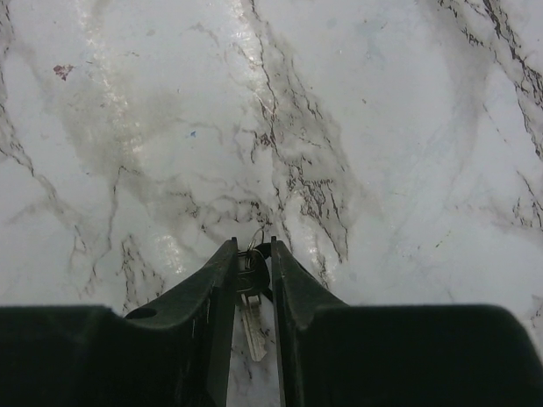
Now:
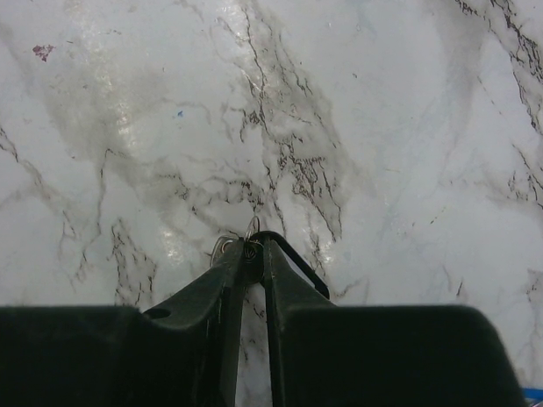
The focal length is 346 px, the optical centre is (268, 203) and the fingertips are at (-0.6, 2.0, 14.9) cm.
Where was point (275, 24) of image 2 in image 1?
[287, 50]
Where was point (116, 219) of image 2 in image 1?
[126, 235]
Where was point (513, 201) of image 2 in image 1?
[518, 227]
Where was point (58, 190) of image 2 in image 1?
[71, 205]
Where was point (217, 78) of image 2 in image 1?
[230, 100]
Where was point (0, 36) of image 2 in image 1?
[23, 55]
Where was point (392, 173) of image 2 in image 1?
[399, 196]
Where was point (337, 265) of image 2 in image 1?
[343, 286]
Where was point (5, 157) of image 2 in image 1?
[21, 171]
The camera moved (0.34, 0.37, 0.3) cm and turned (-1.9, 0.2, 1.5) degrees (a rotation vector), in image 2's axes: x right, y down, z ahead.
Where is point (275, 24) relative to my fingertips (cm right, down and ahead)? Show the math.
Match in image 1: (287, 50)
Lens distortion: small
Corrected for the turn = (287, 50) rotated by (1.9, -0.2, -1.5) degrees = (282, 36)
Shift in y = 36 - 24 = 12 px
Pixels from centre = 36 - 203 = -167 px
Depth = (focal length * move down - pixels from centre * move ahead) / shift = (346 * 0.37 - (-167) * 0.3) / 12 = (128.02 - (-50.1)) / 12 = 178.12 / 12 = 14.8 cm
Right of the camera = (x - centre x) * depth / focal length = (275 - 268) * 14.8 / 346 = 0.3 cm
Down from the camera = (y - centre y) * depth / focal length = (24 - 203) * 14.8 / 346 = -7.7 cm
Offset = (right, down, depth) - fingertips = (0.3, -7.7, 14.8) - (-0.6, 2.0, 14.9) = (0.9, -9.7, -0.1) cm
Between the fingers? no
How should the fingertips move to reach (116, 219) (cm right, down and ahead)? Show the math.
Match in image 1: (126, 235)
Lens distortion: small
Corrected for the turn = (126, 235) rotated by (1.9, -0.2, -1.5) degrees = (126, 227)
Shift in x = 126 - 116 = 10 px
Pixels from centre = 126 - 268 = -142 px
Depth = (focal length * move right - pixels from centre * move ahead) / shift = (346 * 0.34 - (-142) * 0.3) / 10 = (117.64 - (-42.6)) / 10 = 160.24 / 10 = 16.0 cm
Right of the camera = (x - centre x) * depth / focal length = (116 - 268) * 16.0 / 346 = -7.0 cm
Down from the camera = (y - centre y) * depth / focal length = (219 - 203) * 16.0 / 346 = 0.7 cm
Offset = (right, down, depth) - fingertips = (-7.0, 0.7, 16.0) - (-0.6, 2.0, 14.9) = (-6.4, -1.3, 1.1) cm
Between the fingers? no
